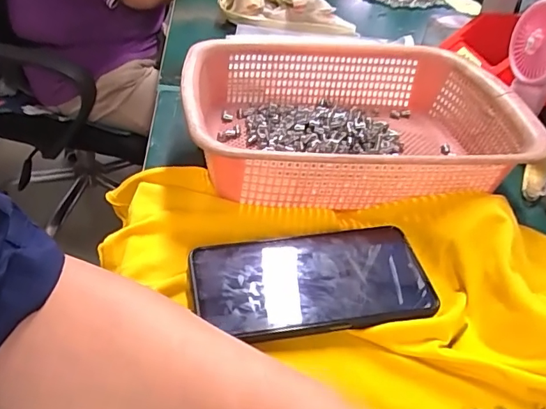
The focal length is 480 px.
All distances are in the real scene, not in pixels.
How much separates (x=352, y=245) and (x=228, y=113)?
0.735 feet

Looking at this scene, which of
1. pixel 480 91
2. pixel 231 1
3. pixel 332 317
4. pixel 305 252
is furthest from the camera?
pixel 231 1

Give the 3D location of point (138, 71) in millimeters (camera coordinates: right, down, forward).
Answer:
(-296, -293, 1039)

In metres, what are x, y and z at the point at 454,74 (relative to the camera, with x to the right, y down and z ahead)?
(0.183, -0.133, 0.516)

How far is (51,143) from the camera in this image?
3.463ft

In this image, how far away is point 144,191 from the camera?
40.7cm

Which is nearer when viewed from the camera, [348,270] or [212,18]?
[348,270]

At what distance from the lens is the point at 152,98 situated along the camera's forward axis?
1.063 m

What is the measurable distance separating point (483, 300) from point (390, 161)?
11.5 cm

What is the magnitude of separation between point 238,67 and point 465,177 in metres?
0.253

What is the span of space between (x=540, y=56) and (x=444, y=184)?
0.626ft

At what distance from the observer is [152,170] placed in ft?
1.369

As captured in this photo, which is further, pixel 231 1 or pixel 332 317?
pixel 231 1

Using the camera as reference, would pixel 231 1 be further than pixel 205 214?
Yes

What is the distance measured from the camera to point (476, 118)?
1.592 feet

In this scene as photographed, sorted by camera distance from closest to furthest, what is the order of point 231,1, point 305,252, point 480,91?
point 305,252, point 480,91, point 231,1

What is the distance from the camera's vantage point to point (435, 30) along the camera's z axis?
73.7cm

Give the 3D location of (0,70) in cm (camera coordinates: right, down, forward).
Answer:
(-65.2, -32.2, 110.6)

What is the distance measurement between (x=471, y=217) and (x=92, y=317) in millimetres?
272

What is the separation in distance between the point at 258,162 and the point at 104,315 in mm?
165

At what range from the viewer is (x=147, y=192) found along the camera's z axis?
1.330ft

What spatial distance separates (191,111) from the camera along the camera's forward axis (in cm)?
37.2

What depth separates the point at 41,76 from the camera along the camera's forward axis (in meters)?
1.013
